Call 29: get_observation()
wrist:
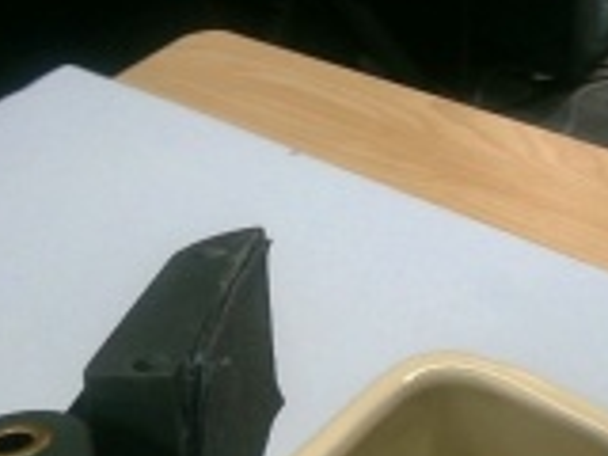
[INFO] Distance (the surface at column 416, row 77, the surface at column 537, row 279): 123.8 cm
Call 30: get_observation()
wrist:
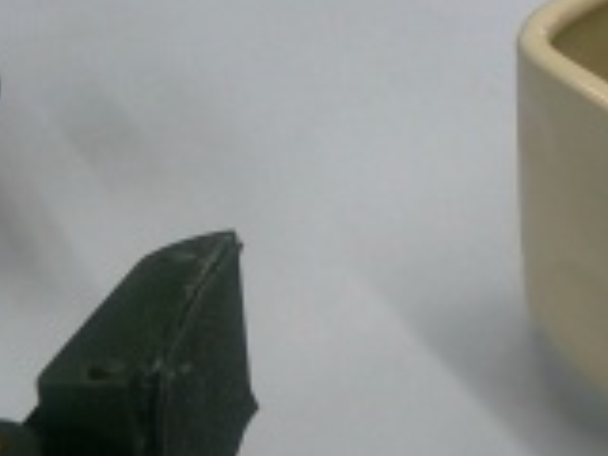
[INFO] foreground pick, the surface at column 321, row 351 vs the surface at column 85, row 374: the surface at column 85, row 374
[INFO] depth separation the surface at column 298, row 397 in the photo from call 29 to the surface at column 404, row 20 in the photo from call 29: 119.0 cm
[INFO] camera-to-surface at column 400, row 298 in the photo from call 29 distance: 33.5 cm
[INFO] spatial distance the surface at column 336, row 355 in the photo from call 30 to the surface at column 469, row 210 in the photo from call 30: 7.9 cm
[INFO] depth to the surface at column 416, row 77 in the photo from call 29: 152.5 cm
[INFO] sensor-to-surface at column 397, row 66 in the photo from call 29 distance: 152.0 cm
